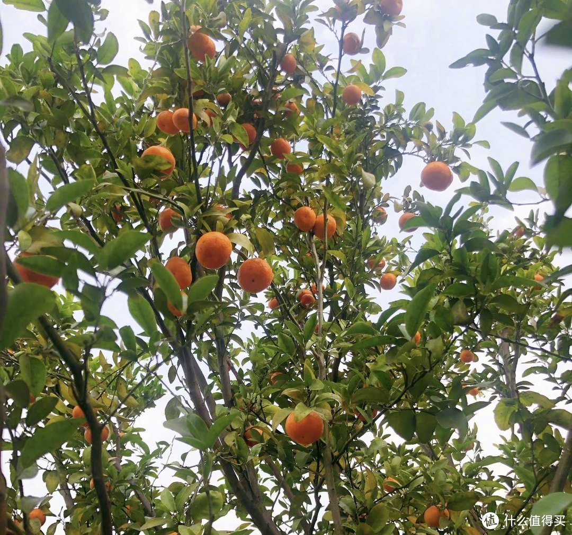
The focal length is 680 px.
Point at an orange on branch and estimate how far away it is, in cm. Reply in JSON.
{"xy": [34, 274], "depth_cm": 91.0}
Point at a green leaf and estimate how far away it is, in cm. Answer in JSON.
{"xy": [46, 441], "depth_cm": 72.8}
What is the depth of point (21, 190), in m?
0.722
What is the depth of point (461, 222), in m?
1.086
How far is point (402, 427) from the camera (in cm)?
110.5
